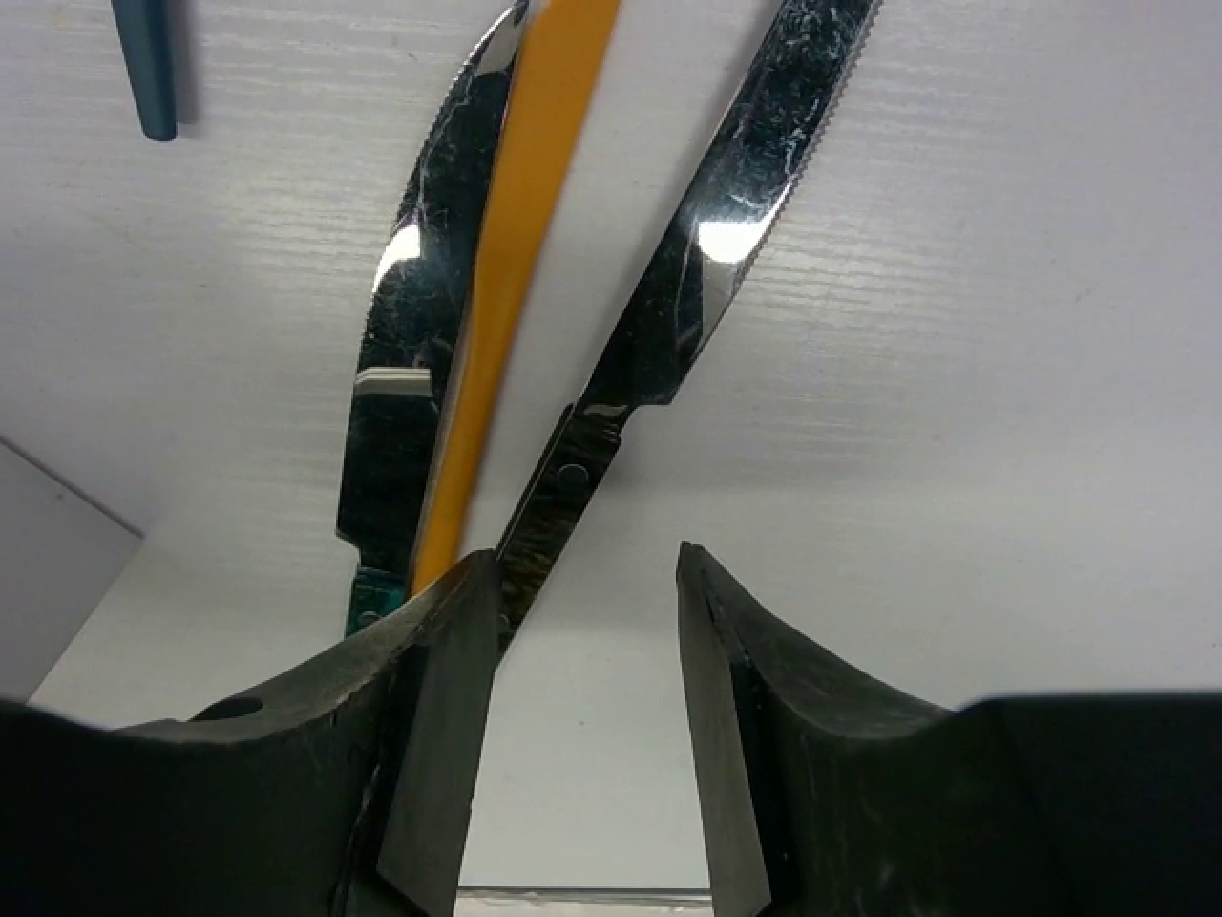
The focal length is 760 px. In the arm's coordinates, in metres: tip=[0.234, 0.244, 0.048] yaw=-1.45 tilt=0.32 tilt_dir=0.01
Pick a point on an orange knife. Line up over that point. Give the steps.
Orange knife: at (535, 211)
Going straight down, the gripper lands at: (587, 499)
Offset right in the picture ≈ -0.007 m
Offset up in the picture ≈ 0.062 m
Picture right, in the arm's axes = (cos(yaw), sin(yaw)) = (cos(-1.45), sin(-1.45)) = (0.121, -0.993)
Picture up, in the arm's axes = (-sin(yaw), cos(yaw)) = (0.993, 0.121)
Move = offset right * picture right + offset up * picture up = -0.007 * (0.121, -0.993) + 0.062 * (0.993, 0.121) = (0.061, 0.014) m
Goal = tip + move = (0.234, 0.244) + (0.061, 0.014) = (0.295, 0.258) m
Length of the move = sqrt(0.061^2 + 0.014^2) = 0.063 m
Lined up before the move (within 0.02 m)? 0.063 >= 0.02, so no
